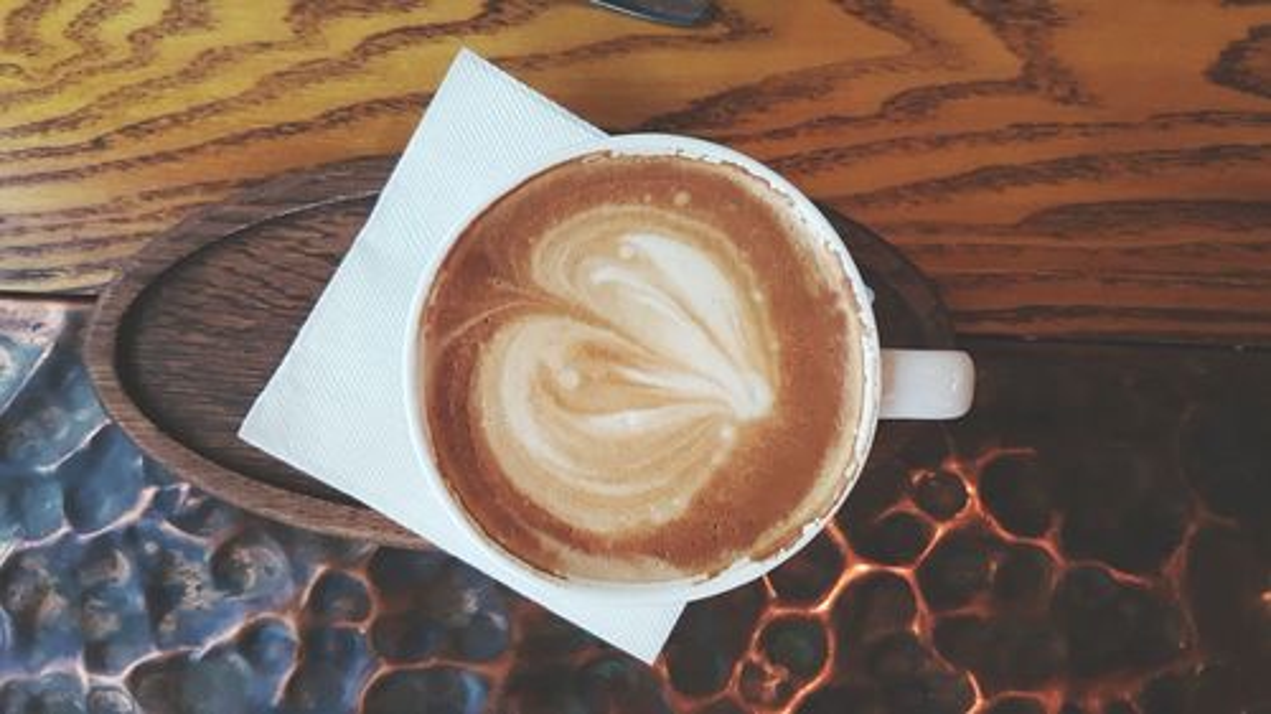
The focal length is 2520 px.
- Guess how far the white paper napkin at (372,331) is from the lens. Answer in inches. Leave out the unit.
= 24.3
- Length of the straight line joining the white paper napkin at (372,331) and the coffee drink at (641,372)? Answer in inches. Leave out the unit.
= 2.9
- Say the depth of the point at (481,141). Answer in inches. Leave out the unit.
= 24.3
- Taking depth into account, what's the distance between the dark wooden tray at (260,303) and the white ceramic cup at (878,374)? Answer in inches. Leave out the unit.
= 6.1
- How far off is the coffee drink from whoever took this picture? Answer in inches. Leave out the unit.
= 23.2
- how far apart the point at (120,156) and the point at (646,537)
Answer in inches. Leave out the unit.
= 6.6
